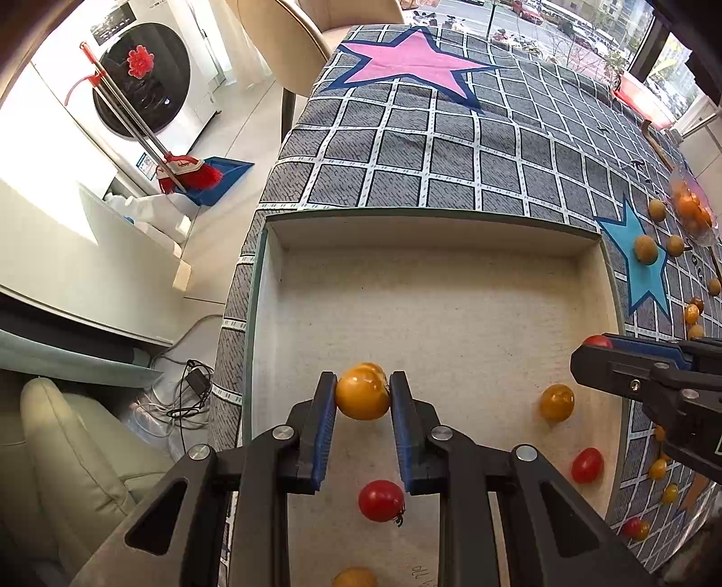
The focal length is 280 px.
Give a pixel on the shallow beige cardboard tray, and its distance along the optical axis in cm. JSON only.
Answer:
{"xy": [451, 235], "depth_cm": 15.0}

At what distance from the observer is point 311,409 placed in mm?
91

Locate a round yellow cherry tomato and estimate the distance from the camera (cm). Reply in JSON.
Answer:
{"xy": [362, 392], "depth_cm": 10.9}

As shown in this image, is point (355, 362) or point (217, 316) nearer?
point (355, 362)

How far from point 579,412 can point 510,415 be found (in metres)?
0.06

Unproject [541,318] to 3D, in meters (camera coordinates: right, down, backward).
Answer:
(0.112, 0.007, -0.150)

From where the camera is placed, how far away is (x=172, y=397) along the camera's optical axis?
2.241ft

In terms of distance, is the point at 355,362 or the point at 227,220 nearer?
the point at 355,362

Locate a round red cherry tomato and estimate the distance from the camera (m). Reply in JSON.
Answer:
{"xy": [381, 500], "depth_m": 0.109}

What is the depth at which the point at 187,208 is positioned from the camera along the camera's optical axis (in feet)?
2.73

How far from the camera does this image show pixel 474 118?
19.1 cm

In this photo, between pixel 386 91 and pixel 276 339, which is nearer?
pixel 276 339

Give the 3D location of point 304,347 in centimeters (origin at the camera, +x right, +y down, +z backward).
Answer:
(-3.3, 2.2, -15.1)

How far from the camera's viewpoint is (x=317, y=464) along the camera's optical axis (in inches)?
2.74

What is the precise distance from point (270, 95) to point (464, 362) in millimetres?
1474

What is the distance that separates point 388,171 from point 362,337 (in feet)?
0.39

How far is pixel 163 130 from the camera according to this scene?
27.24 inches

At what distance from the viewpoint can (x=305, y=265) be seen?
0.16 m

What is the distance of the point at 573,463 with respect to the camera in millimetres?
119

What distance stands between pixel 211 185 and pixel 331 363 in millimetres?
866
